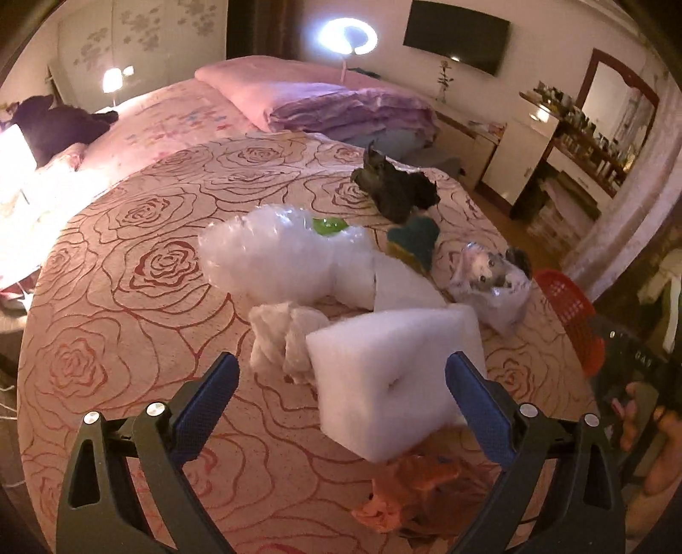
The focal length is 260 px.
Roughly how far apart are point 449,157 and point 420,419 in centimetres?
134.2

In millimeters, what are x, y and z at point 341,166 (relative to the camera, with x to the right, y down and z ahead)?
(2, -176, 368)

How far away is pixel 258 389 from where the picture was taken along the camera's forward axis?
158 millimetres

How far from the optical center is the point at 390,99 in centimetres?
82.4

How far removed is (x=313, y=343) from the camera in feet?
0.430

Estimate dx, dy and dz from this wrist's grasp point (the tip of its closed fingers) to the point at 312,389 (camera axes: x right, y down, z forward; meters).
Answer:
(-0.019, 0.035, 0.035)

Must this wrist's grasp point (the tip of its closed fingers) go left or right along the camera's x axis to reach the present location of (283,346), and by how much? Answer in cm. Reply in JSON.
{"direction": "left", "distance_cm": 3.1}

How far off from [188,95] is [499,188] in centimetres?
202.7

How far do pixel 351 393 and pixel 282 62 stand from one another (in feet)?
6.181

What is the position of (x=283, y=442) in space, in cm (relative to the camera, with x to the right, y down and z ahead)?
(-3.6, 9.9, 14.1)

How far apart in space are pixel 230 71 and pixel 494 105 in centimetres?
182.4

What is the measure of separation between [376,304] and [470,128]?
1.771m

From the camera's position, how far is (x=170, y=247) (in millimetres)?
213

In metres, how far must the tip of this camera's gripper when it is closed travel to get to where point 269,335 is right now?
0.041

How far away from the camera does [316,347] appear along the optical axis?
129 mm

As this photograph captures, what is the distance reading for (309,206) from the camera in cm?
27.4

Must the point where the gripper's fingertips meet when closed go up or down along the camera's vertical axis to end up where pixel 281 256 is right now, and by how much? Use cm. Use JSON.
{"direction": "up", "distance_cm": 5.1}

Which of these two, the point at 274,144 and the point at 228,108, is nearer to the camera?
the point at 274,144

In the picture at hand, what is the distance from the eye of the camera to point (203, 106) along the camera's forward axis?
0.864m

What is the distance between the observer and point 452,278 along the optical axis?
226 mm

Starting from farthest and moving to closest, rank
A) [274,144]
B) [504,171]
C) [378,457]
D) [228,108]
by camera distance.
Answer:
[504,171], [228,108], [274,144], [378,457]

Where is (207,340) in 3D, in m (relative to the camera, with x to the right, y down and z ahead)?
(-0.096, 0.041, 0.171)

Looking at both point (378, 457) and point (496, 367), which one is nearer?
point (378, 457)

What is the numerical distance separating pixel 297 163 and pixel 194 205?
0.183 metres

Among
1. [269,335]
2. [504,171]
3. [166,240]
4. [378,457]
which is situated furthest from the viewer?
[504,171]

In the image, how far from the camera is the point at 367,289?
0.180m

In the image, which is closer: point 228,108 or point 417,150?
point 228,108
